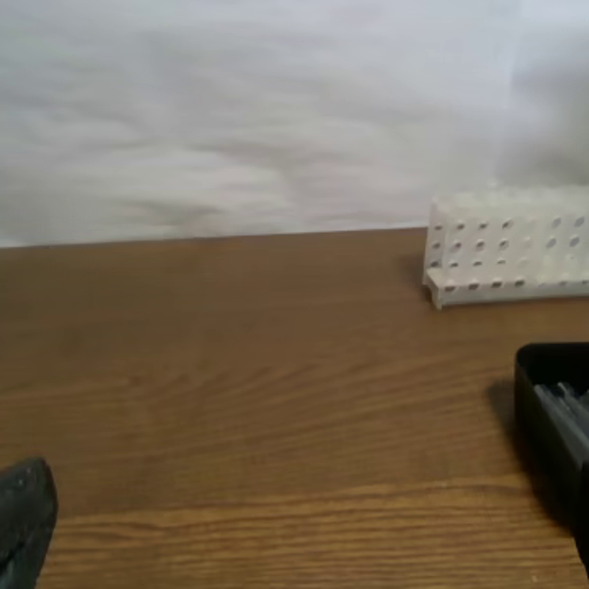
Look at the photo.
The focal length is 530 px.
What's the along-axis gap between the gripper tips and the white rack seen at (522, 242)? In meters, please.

0.377 meters

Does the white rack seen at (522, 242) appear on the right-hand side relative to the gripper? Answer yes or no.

Yes

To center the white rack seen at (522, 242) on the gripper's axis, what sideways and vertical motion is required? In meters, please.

0.163 meters right; 0.092 meters down

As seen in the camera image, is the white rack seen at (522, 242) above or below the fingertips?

Above

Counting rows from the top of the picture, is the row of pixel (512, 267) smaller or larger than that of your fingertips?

Smaller

